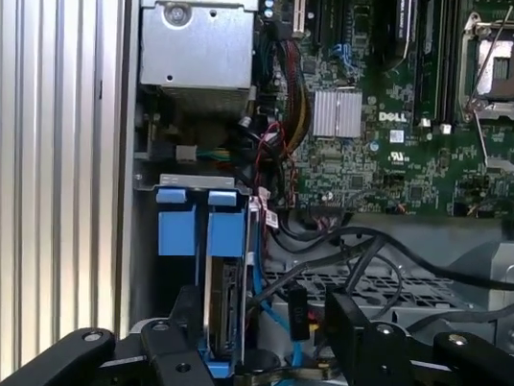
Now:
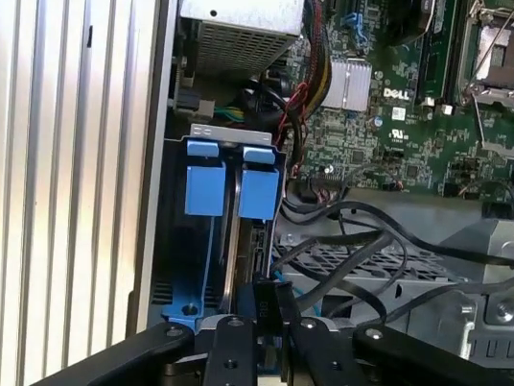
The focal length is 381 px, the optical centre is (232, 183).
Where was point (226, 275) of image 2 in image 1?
[204, 308]
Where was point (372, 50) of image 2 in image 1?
[363, 76]
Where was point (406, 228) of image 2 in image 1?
[413, 250]
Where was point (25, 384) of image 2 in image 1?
out of view
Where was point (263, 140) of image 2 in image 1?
[226, 184]
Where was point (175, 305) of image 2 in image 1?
hidden
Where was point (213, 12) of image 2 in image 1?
[169, 77]
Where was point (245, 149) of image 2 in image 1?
[211, 193]
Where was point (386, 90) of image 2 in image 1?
[382, 114]
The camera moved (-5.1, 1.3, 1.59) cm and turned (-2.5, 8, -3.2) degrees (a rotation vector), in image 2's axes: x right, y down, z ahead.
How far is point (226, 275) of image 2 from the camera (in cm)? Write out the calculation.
In image 1: (204, 308)
Lens distortion: small
Without the rotation = (204, 308) rotated by (2.5, -8, 3.2) degrees = (144, 289)
Shift in x = 144 − 226 = -82 px
Pixels from centre = 144 − 232 = -88 px
Depth = (focal length × move right − pixels from centre × move ahead) ÷ shift = (381 × (-5.1) − (-88) × 1.59) ÷ (-82) = (-1943.1 − (-139.92)) ÷ (-82) = -1803.18 ÷ (-82) = 22.0 cm
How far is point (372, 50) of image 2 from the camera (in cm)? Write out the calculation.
In image 1: (363, 76)
Lens distortion: small
Without the rotation = (363, 76) rotated by (2.5, -8, 3.2) degrees = (313, 68)
Shift in x = 313 − 372 = -59 px
Pixels from centre = 313 − 232 = 81 px
Depth = (focal length × move right − pixels from centre × move ahead) ÷ shift = (381 × (-5.1) − 81 × 1.59) ÷ (-59) = (-1943.1 − 128.79) ÷ (-59) = -2071.89 ÷ (-59) = 35.1 cm
